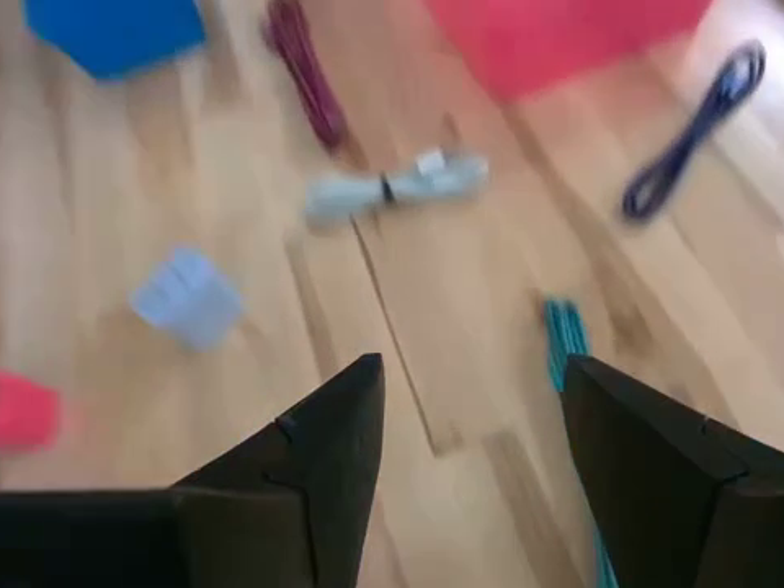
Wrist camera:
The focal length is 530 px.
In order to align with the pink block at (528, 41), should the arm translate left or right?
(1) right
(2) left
(1)
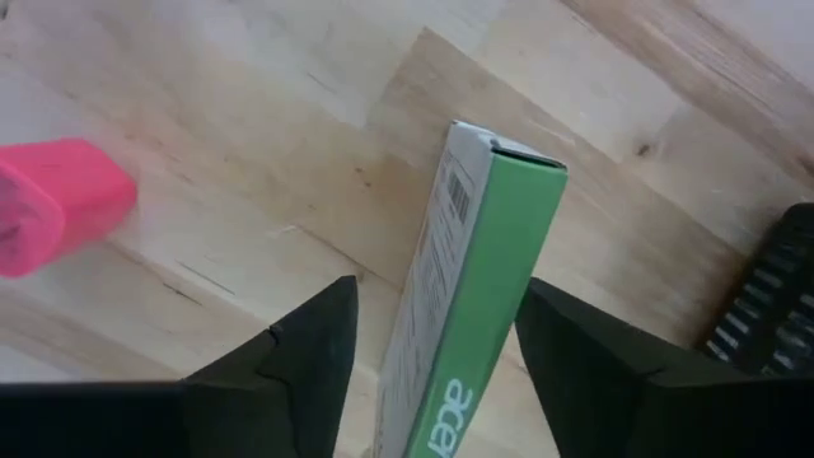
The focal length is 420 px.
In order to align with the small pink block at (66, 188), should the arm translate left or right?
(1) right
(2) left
(2)
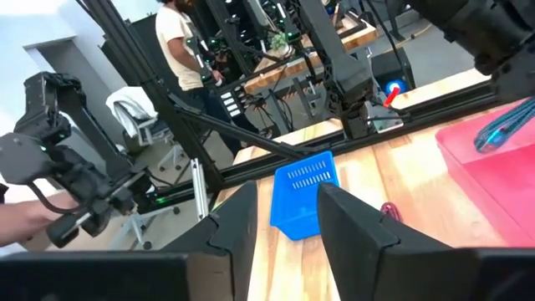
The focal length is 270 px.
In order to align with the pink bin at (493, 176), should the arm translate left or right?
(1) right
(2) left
(1)
